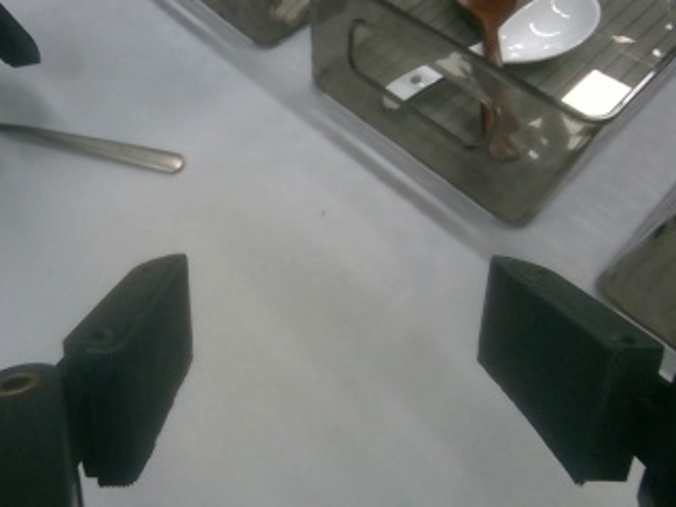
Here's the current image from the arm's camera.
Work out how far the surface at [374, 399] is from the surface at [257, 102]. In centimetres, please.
Around 18.1 centimetres.

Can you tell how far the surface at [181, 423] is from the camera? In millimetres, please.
Maybe 189 millimetres.

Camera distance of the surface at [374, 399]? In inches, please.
Somewhere near 7.7 inches.

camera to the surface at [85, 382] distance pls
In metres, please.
That's 0.061 metres.

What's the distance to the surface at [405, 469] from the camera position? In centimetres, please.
18.5 centimetres, roughly.

